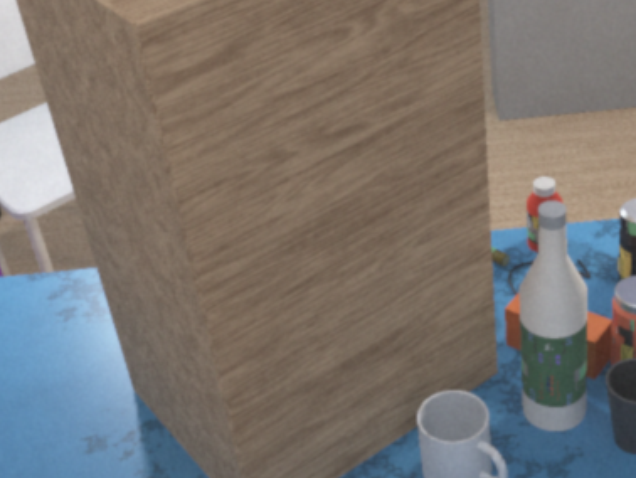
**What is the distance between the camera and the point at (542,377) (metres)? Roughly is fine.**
I'd estimate 1.3 m.

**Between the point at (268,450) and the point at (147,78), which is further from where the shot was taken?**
I think the point at (268,450).

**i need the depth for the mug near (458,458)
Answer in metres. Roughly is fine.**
About 1.3 m.

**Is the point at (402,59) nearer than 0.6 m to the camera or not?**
no

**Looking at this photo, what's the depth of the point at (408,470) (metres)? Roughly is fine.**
The depth is 1.3 m.

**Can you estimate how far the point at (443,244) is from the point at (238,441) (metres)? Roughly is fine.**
It's about 0.3 m.

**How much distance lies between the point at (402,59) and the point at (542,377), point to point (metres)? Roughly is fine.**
Close to 0.4 m.

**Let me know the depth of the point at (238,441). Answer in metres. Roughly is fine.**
It's roughly 1.2 m from the lens.

